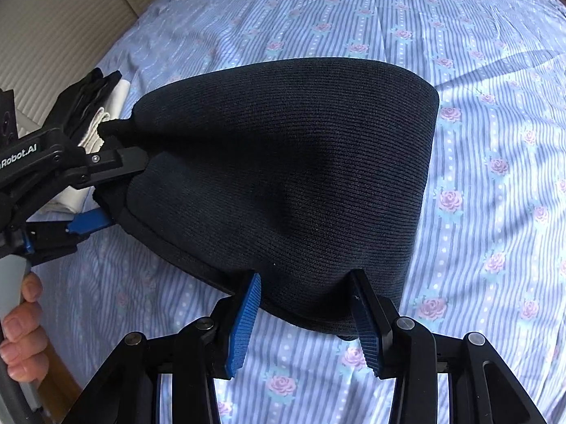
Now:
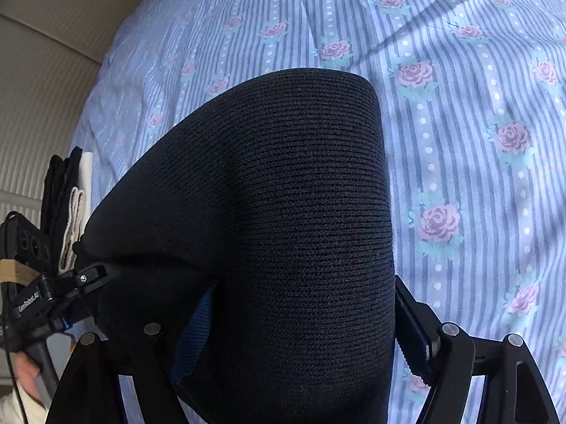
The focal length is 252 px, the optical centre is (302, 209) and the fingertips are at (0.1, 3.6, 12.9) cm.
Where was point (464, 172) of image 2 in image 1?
[468, 176]
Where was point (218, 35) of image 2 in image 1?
[307, 31]
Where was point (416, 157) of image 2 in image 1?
[443, 159]
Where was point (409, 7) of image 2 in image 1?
[454, 70]
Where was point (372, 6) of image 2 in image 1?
[430, 60]
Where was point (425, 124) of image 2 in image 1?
[450, 143]
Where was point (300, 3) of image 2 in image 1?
[380, 37]
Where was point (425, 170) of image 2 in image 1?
[447, 168]
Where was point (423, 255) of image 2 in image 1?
[439, 216]
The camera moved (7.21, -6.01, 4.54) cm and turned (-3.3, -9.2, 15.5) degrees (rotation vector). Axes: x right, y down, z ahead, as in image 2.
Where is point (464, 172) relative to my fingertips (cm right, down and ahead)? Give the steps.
In image 1: (468, 176)
Lens distortion: too large to triangulate
Depth ~ 11.0 cm
Right of the camera ~ 8.4 cm
Down from the camera ~ -1.9 cm
From the fingertips = (right, down, depth) - fingertips = (8.4, -1.9, 11.0) - (0.1, 3.6, 12.9) = (8.3, -5.5, -1.9) cm
If I closed now, would that point be between the fingertips? no
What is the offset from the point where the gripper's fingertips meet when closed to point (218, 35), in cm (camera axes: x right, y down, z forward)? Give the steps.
In image 1: (307, 31)
Lens distortion: too large to triangulate
Depth ~ 20.8 cm
Right of the camera ~ -8.9 cm
Down from the camera ~ -18.4 cm
From the fingertips = (right, down, depth) - fingertips = (-8.9, -18.4, 20.8) - (0.1, 3.6, 12.9) = (-9.0, -22.0, 7.9) cm
If I closed now, would that point be between the fingertips? no
